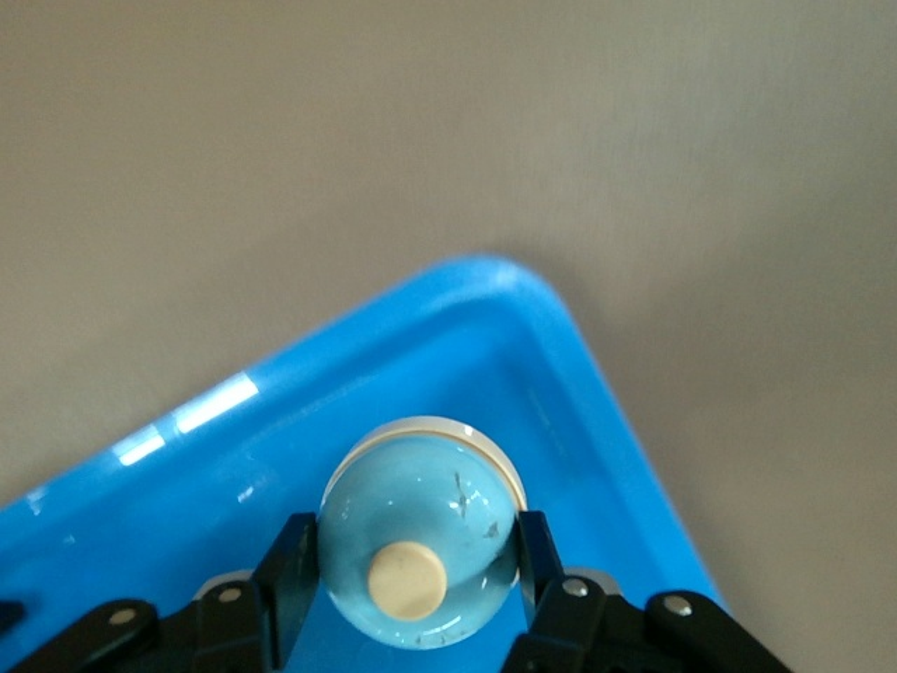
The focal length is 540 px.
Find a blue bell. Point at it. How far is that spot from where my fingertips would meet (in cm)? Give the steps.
Where the fingertips would meet: at (416, 536), depth ≈ 16.4 cm
Blue bell: at (418, 539), depth ≈ 13.6 cm
Forward = object depth - fingertip depth = 13.6 - 16.4 = -2.8 cm
Right of the fingertips ≈ 0.2 cm
Down from the fingertips ≈ -1.0 cm
Distance = √(forward² + right² + down²) = √((-2.8)² + 0.2² + (-1.0)²) = 3.0 cm
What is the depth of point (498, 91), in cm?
21.5
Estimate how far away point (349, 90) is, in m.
0.217
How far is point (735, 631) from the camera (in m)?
0.097
